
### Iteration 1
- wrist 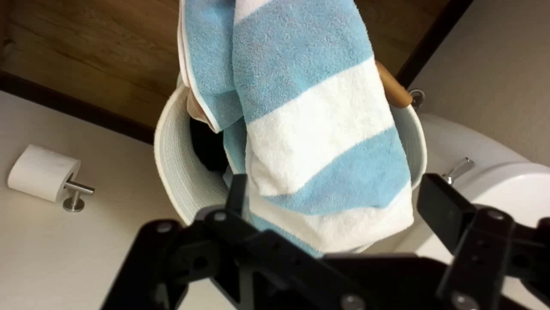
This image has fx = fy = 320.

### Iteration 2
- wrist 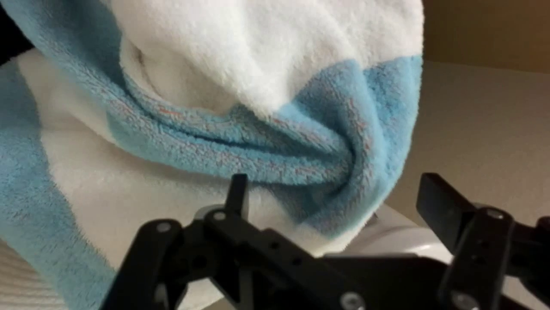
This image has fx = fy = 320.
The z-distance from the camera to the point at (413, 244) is 36.4cm.
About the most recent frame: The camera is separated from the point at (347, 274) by 8.8cm.
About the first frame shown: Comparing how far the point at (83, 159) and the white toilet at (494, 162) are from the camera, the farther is the point at (83, 159).
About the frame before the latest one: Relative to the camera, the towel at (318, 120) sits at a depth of 37.1cm.
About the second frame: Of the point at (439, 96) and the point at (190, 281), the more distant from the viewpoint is the point at (439, 96).
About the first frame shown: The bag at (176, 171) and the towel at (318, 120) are 25.8cm apart.
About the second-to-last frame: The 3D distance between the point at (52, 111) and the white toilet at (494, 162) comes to 129.0cm.
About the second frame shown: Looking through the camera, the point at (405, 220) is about 42.6cm away.
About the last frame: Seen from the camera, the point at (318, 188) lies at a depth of 16.9cm.
